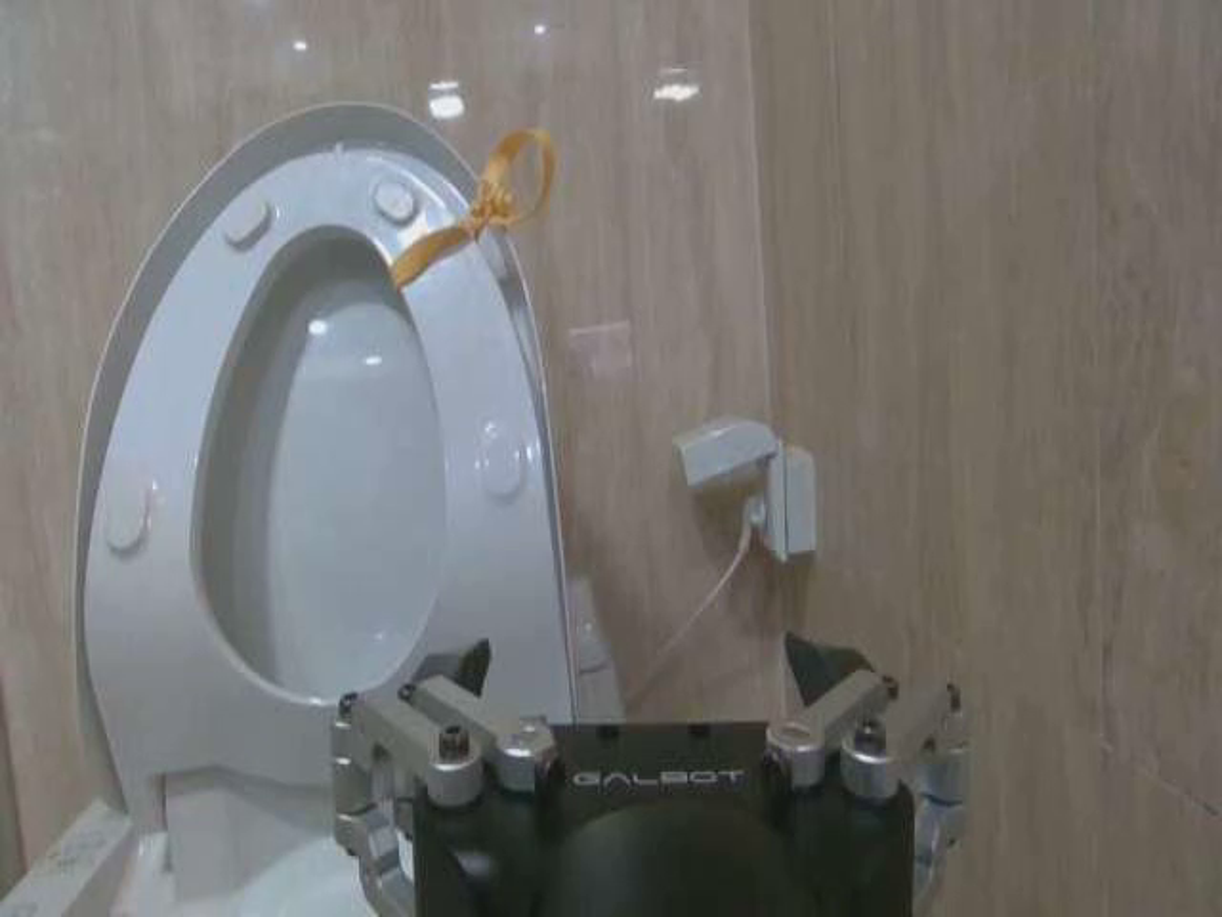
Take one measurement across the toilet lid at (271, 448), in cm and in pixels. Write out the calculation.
Real span ~ 37.0 cm
Edges: (82, 466), (544, 424)
Span in the image = sqrt((544 - 82)**2 + (466 - 424)**2) = 464 px
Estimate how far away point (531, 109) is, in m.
0.812
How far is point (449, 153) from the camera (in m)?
0.561
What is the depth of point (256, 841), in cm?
46.1
